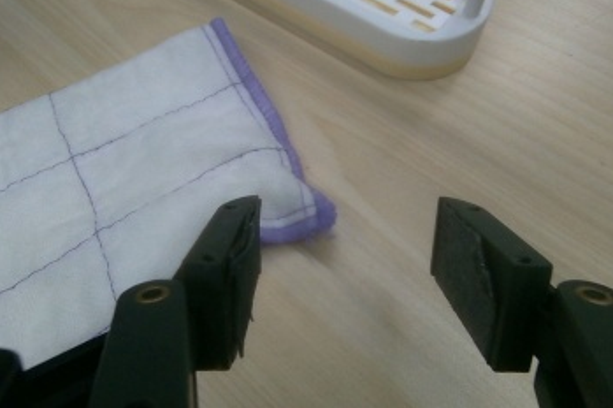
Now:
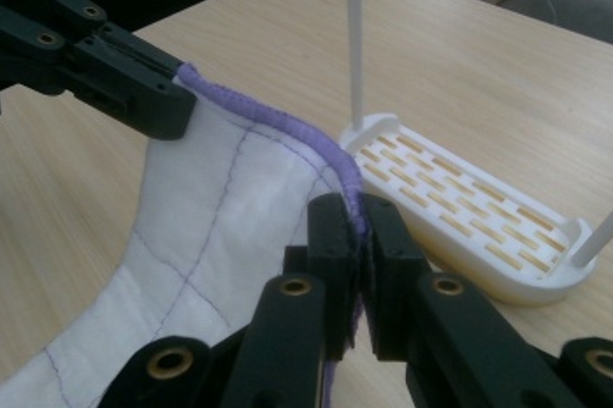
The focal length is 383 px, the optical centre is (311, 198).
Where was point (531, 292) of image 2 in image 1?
[418, 51]
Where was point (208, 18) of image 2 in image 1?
out of view
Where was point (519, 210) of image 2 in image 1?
out of view
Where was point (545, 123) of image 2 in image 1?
out of view
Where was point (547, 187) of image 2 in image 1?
out of view
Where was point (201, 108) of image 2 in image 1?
out of view
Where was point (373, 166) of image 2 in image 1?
out of view
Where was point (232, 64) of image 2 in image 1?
out of view
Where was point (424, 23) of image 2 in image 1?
out of view
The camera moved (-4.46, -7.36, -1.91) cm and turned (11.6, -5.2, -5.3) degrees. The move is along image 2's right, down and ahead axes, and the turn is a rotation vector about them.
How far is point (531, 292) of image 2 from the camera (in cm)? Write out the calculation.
Same point in image 1: (418, 51)
Lens distortion: small
Without the rotation = (418, 51) rotated by (-11.6, 5.2, 5.3) degrees = (459, 143)
Disparity in y = 143 - 292 = -149 px
Pixels from centre = 143 - 198 = -55 px
Depth = (focal length * move down - pixels from centre * move ahead) / disparity = (383 * (-7.36) - (-55) * (-1.91)) / (-149) = (-2818.88 - 105.05) / (-149) = -2923.93 / (-149) = 19.6 cm
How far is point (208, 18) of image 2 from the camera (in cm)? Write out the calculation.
Same point in image 1: out of view, so can't triangulate
Depth: about 43.8 cm
